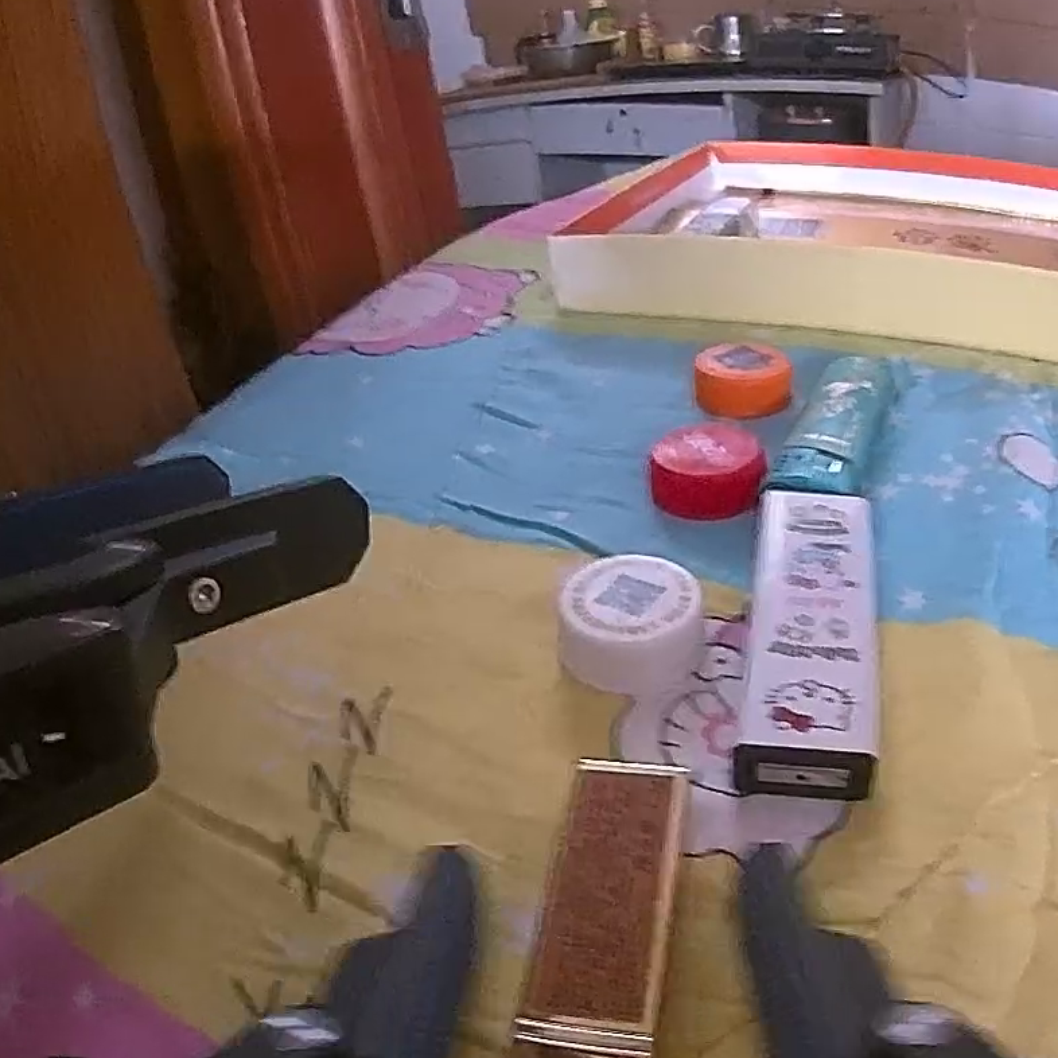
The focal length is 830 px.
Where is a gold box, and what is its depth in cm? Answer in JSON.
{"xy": [595, 960], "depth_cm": 10.3}
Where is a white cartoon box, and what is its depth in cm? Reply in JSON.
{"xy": [813, 662], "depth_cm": 14.7}
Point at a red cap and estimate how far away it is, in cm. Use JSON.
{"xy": [706, 473], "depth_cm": 19.4}
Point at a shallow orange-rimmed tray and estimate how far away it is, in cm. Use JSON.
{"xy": [924, 333], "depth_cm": 26.6}
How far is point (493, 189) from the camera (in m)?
1.885
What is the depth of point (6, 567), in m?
0.121
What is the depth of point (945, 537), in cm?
18.2
